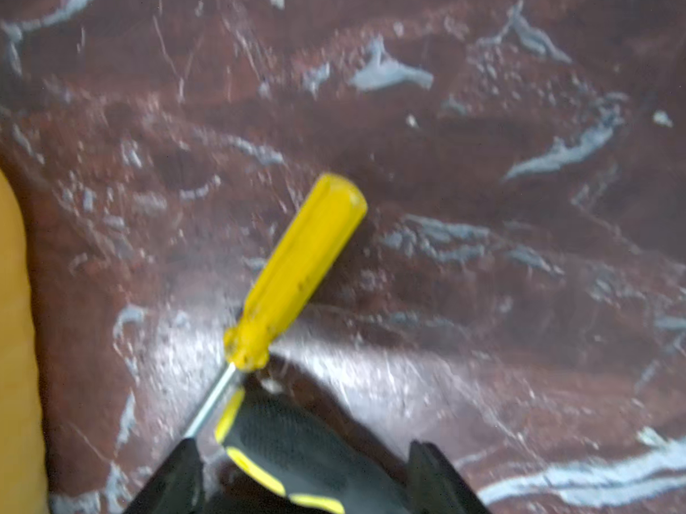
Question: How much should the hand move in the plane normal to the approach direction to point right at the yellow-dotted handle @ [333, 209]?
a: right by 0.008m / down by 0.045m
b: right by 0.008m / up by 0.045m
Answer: b: right by 0.008m / up by 0.045m

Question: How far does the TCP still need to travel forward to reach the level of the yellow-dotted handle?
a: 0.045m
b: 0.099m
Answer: a: 0.045m

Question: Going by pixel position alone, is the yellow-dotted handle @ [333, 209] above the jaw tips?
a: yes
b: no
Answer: a: yes

